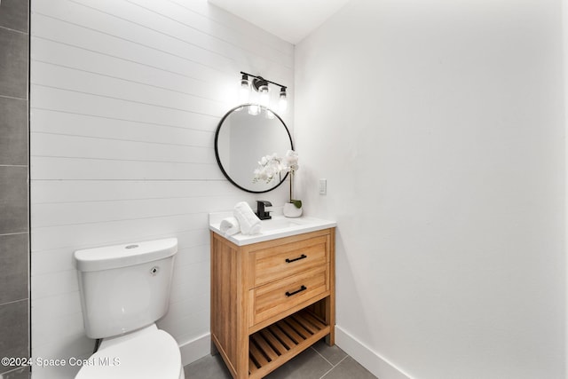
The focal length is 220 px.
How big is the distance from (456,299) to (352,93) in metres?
1.27

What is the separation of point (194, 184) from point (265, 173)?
497 millimetres

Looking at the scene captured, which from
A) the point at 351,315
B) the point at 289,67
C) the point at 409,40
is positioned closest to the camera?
the point at 409,40

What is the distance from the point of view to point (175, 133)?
1391 millimetres

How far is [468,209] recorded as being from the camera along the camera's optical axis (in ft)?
3.25

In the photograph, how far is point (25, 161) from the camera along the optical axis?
1.02 m

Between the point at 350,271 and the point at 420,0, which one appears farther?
the point at 350,271

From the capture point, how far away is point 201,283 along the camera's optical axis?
4.92 feet

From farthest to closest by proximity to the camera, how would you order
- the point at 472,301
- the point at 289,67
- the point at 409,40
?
the point at 289,67 > the point at 409,40 > the point at 472,301

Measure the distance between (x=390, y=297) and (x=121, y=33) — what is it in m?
2.12

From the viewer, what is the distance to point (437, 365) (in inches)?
43.3

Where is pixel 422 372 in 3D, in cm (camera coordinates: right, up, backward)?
(72, -94, -115)

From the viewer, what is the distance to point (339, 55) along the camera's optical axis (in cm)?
157

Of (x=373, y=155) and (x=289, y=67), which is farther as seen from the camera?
(x=289, y=67)

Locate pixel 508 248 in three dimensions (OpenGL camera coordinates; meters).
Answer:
(0.89, -0.23, -0.89)

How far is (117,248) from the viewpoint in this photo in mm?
1160

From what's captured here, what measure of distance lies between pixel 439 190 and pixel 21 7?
2112mm

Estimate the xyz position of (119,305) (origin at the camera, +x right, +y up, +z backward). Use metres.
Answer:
(-0.80, -0.56, -1.09)

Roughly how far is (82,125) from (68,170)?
238 mm

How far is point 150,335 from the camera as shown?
109 centimetres

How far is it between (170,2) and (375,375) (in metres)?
2.61

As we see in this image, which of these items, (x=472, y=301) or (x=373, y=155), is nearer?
(x=472, y=301)

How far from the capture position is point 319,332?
1531 mm
